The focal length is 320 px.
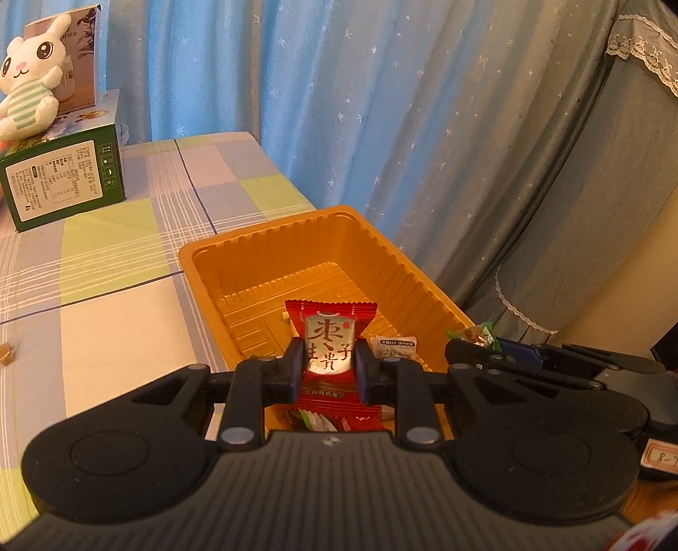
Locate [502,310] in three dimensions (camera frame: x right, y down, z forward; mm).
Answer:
(653, 159, 1069)

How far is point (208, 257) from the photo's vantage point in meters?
0.298

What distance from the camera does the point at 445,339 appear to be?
30.2cm

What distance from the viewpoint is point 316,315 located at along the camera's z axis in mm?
157

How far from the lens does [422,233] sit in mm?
1113

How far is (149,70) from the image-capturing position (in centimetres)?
49.9

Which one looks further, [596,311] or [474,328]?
[596,311]

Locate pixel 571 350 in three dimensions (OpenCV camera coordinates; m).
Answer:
(0.159, 0.054, 0.160)

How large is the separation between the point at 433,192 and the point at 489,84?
0.411 m

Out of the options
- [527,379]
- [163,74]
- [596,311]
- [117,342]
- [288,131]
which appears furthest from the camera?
[596,311]

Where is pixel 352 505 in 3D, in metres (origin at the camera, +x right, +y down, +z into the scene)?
(0.004, 0.039, 0.042)

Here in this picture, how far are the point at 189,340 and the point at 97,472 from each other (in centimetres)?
26.8

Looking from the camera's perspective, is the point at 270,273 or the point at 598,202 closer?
the point at 270,273

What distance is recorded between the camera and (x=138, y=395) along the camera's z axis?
0.230 feet

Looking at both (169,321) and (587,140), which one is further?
(587,140)

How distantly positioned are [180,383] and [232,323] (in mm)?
236

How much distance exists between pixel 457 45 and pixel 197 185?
2.379ft

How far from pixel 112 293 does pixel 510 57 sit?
105.5 cm

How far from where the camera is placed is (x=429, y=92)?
2.436ft

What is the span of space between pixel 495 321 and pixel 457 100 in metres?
0.811

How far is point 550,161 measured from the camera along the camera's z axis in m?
0.880

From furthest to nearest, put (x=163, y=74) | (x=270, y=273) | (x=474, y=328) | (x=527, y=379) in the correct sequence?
(x=163, y=74)
(x=270, y=273)
(x=474, y=328)
(x=527, y=379)

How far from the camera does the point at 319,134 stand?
777 millimetres
